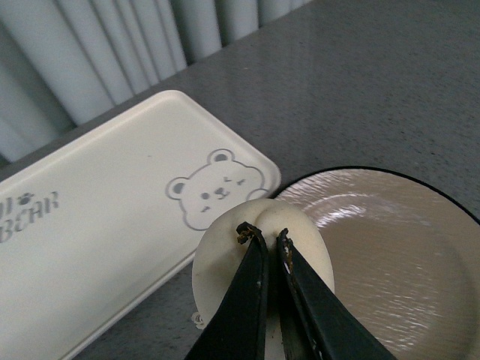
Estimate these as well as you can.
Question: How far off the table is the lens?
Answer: 30.3 centimetres

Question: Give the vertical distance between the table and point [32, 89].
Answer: 7.3 centimetres

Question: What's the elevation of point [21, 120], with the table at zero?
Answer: 5.1 centimetres

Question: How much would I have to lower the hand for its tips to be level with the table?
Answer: 20.8 centimetres

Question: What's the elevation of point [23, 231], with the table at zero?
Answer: 0.0 centimetres

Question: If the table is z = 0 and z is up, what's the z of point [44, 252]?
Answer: 0.0 centimetres

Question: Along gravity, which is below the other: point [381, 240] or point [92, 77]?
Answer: Point [381, 240]

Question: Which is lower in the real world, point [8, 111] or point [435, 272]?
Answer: Point [435, 272]

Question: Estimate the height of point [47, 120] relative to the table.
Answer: 2.3 centimetres

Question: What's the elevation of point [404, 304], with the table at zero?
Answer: 2.1 centimetres

